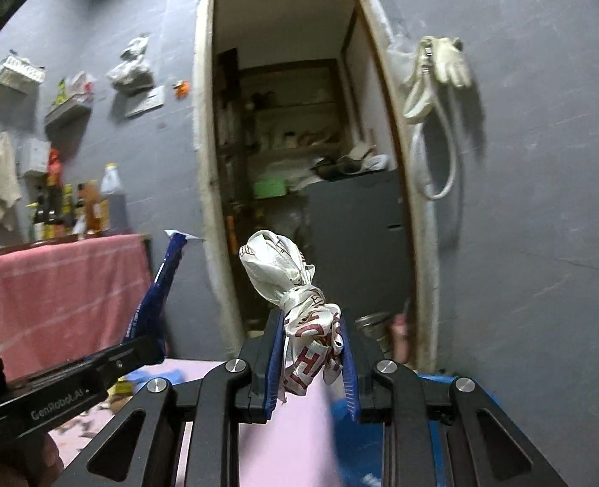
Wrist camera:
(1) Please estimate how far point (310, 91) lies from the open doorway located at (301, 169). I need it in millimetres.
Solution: roughly 737 mm
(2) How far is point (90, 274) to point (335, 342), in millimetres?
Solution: About 626 mm.
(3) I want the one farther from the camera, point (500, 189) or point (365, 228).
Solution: Probably point (365, 228).
